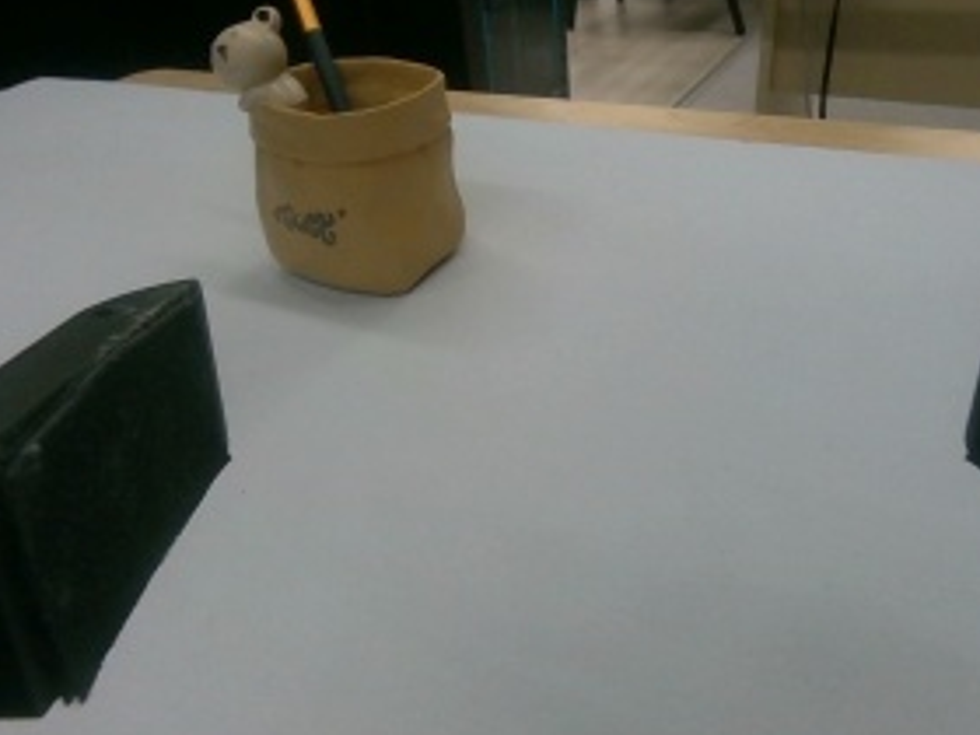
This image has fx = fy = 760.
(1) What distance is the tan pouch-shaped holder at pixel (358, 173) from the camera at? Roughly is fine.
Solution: 0.28 m
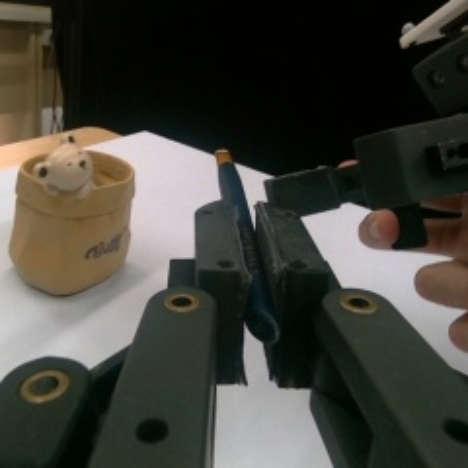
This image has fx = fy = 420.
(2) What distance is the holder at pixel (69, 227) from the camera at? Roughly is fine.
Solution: 0.26 m
